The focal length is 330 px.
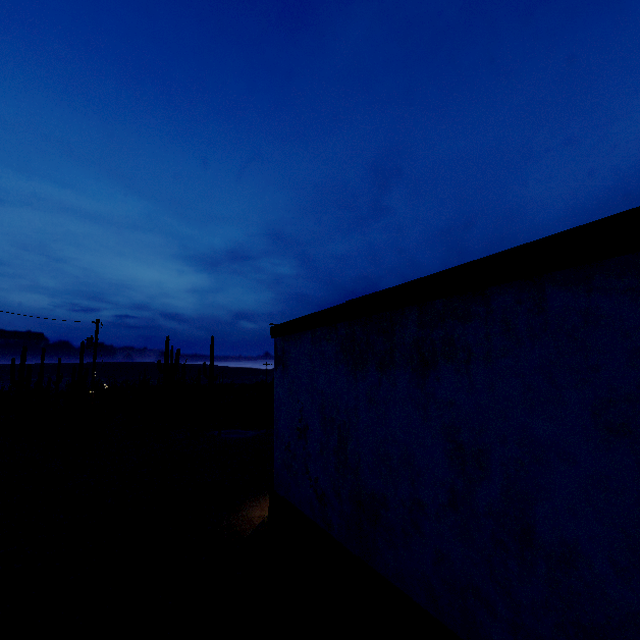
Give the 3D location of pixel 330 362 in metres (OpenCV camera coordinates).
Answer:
(0.18, 0.68, 5.18)

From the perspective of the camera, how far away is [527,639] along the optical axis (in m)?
2.49

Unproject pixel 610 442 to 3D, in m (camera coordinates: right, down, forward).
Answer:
(1.92, 0.81, 2.13)

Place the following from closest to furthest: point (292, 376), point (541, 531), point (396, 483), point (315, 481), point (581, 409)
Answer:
point (581, 409) → point (541, 531) → point (396, 483) → point (315, 481) → point (292, 376)

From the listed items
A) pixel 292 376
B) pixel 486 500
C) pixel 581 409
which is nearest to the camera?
pixel 581 409

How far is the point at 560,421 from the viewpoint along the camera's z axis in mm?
2394

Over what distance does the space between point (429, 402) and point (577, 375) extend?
1.39 meters

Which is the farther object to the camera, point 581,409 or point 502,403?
point 502,403

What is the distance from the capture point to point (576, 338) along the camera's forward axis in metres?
2.34

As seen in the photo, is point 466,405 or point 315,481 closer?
point 466,405

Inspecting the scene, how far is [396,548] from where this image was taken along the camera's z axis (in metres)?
3.71

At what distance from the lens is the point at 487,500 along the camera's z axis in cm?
283

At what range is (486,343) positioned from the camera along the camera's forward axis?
9.61 feet

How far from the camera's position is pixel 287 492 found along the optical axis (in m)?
6.22

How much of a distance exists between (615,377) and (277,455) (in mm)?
5902

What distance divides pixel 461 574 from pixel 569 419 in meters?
1.84

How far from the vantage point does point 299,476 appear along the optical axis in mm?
5864

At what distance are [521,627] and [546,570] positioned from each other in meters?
0.57

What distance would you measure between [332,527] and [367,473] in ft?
4.36

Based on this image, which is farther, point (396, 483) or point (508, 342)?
point (396, 483)

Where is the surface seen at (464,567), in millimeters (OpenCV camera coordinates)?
(1336, 2280, 2979)

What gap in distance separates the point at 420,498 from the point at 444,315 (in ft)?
6.48

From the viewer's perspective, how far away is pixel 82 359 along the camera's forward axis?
47.3 metres
